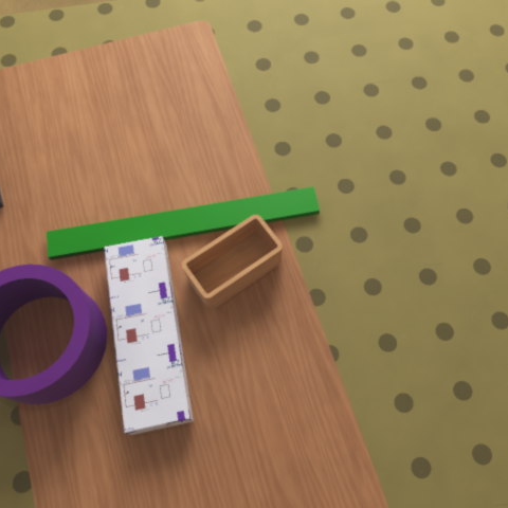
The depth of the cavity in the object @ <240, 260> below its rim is 0.03m.
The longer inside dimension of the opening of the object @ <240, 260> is 0.07m.
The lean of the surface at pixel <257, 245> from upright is 89°.
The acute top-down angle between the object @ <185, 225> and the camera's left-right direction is 10°.
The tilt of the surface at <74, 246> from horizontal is 1°.
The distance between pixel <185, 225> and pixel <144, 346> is 0.11m.
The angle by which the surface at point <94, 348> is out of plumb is 0°.
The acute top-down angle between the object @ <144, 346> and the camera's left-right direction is 79°.
